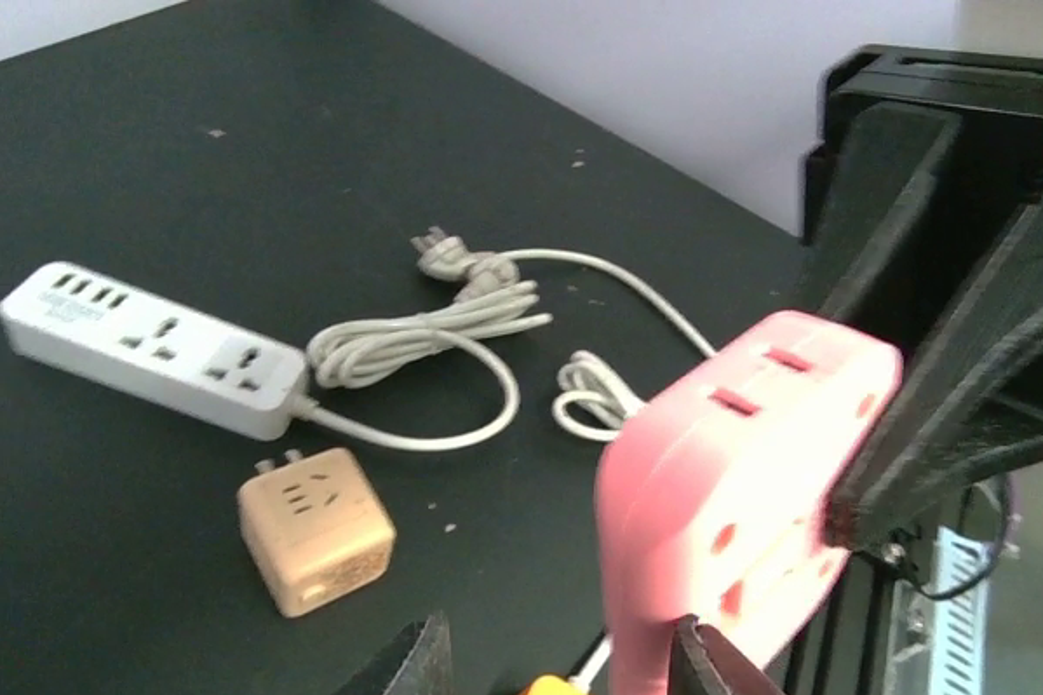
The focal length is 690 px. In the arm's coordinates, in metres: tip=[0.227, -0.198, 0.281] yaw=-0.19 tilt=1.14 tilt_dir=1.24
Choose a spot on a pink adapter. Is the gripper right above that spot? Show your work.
Pink adapter: pixel (714, 479)
Spot straight below the gripper: below the image
Gap right in the image ≈ 0.010 m
Gap up in the image ≈ 0.013 m
Image right, in the arm's axes = (cos(yaw), sin(yaw)) = (cos(-0.19), sin(-0.19)) = (0.982, -0.189)
Image up, in the arm's axes = (-sin(yaw), cos(yaw)) = (0.189, 0.982)
Move = gap right · image right + gap up · image up = 0.010 · (0.982, -0.189) + 0.013 · (0.189, 0.982) = (0.012, 0.011) m
Goal = tip + move = (0.227, -0.198) + (0.012, 0.011) = (0.239, -0.187) m
Distance to move = √(0.012² + 0.011²) = 0.016 m
Lined up (within 0.02 m)? 0.016 < 0.02, so yes
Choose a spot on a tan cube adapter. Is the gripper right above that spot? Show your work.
Tan cube adapter: pixel (316, 523)
Spot straight below the gripper: below the image
Gap right in the image ≈ -0.057 m
Gap up in the image ≈ 0.129 m
Image right, in the arm's axes = (cos(yaw), sin(yaw)) = (cos(-0.19), sin(-0.19)) = (0.982, -0.189)
Image up, in the arm's axes = (-sin(yaw), cos(yaw)) = (0.189, 0.982)
Move = gap right · image right + gap up · image up = -0.057 · (0.982, -0.189) + 0.129 · (0.189, 0.982) = (-0.032, 0.137) m
Goal = tip + move = (0.227, -0.198) + (-0.032, 0.137) = (0.195, -0.061) m
Distance to move = √((-0.032)² + 0.137²) = 0.141 m
Lined up (within 0.02 m)? 0.141 ≥ 0.02, so no
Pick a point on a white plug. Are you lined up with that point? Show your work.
White plug: pixel (72, 317)
Spot straight below the gripper: below the image
Gap right in the image ≈ -0.215 m
Gap up in the image ≈ 0.242 m
Image right, in the arm's axes = (cos(yaw), sin(yaw)) = (cos(-0.19), sin(-0.19)) = (0.982, -0.189)
Image up, in the arm's axes = (-sin(yaw), cos(yaw)) = (0.189, 0.982)
Move = gap right · image right + gap up · image up = -0.215 · (0.982, -0.189) + 0.242 · (0.189, 0.982) = (-0.165, 0.278) m
Goal = tip + move = (0.227, -0.198) + (-0.165, 0.278) = (0.062, 0.080) m
Distance to move = √((-0.165)² + 0.278²) = 0.323 m
Lined up (within 0.02 m)? 0.323 ≥ 0.02, so no
